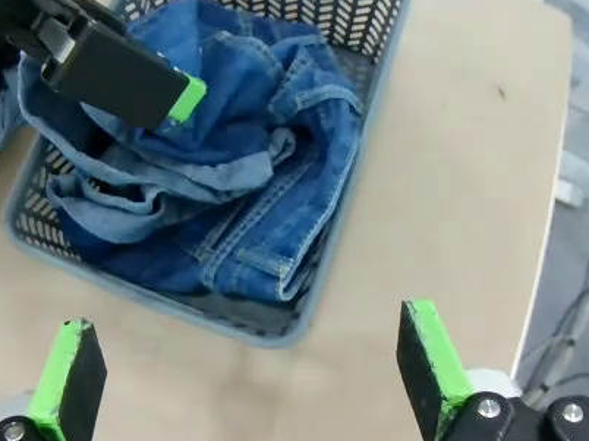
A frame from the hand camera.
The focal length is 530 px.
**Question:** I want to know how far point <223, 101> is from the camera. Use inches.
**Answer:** 15.1 inches.

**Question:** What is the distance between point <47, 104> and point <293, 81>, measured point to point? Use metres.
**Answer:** They're about 0.177 metres apart.

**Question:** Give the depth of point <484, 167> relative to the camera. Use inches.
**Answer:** 18.9 inches.

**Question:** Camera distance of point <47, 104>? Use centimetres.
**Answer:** About 33.5 centimetres.

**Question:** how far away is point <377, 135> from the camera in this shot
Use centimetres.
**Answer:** 48.6 centimetres.

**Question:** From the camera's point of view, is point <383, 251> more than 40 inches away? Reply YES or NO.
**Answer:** NO

